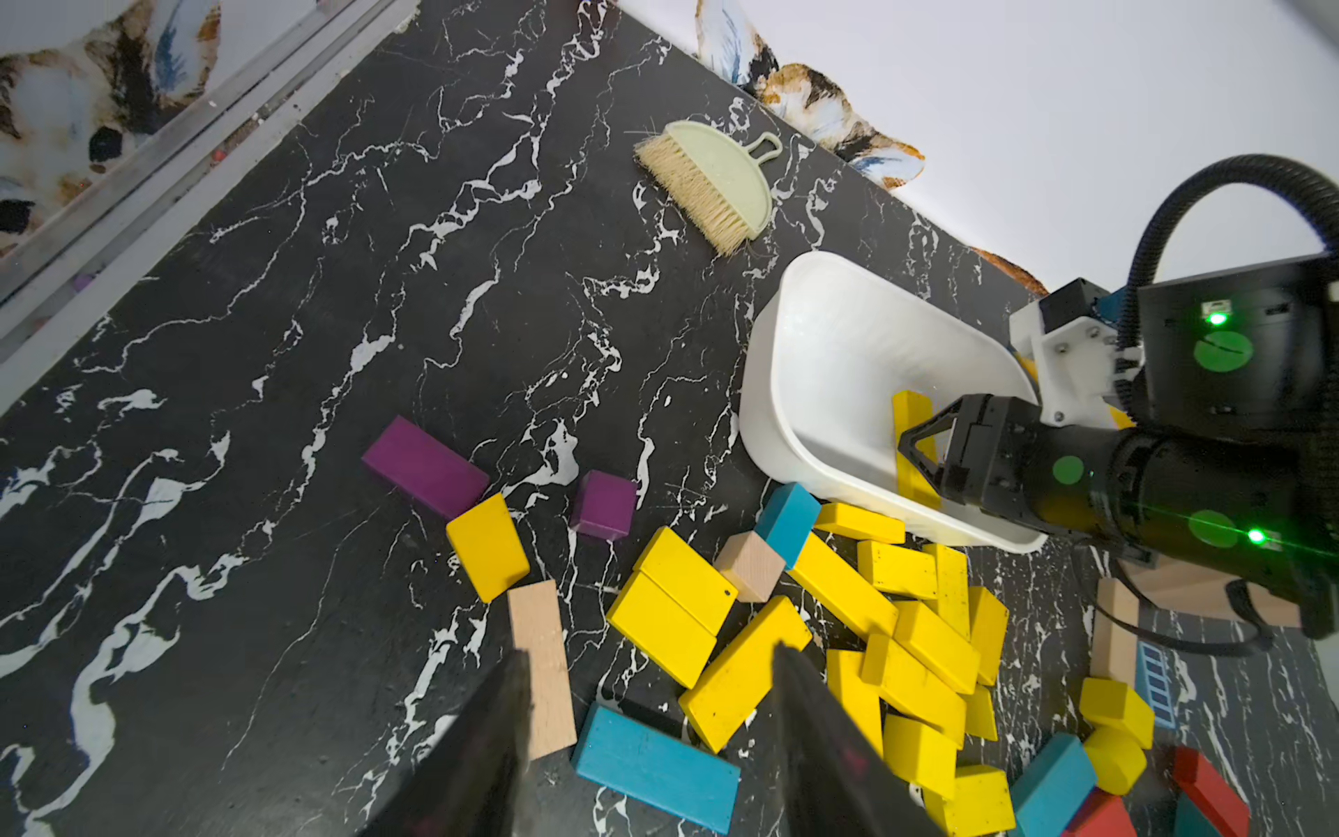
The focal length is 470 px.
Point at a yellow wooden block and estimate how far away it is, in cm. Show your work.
Pixel: (820, 570)
Edges: (800, 553), (891, 633)
Apparent span = √((891 − 800)² + (633 − 553)²) = 121 px
Physical span ≈ 8.2 cm
Depth = focal length × physical span / apparent span = 470 × 8.2 / 121 = 31.9 cm
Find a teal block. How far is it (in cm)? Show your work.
Pixel: (625, 757)
Edges: (581, 736), (735, 800)
Apparent span = √((735 − 581)² + (800 − 736)²) = 167 px
Physical span ≈ 9.0 cm
Depth = focal length × physical span / apparent span = 470 × 9.0 / 167 = 25.3 cm
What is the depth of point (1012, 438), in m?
0.271
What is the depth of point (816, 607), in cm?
32.2
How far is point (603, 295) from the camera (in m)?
0.344
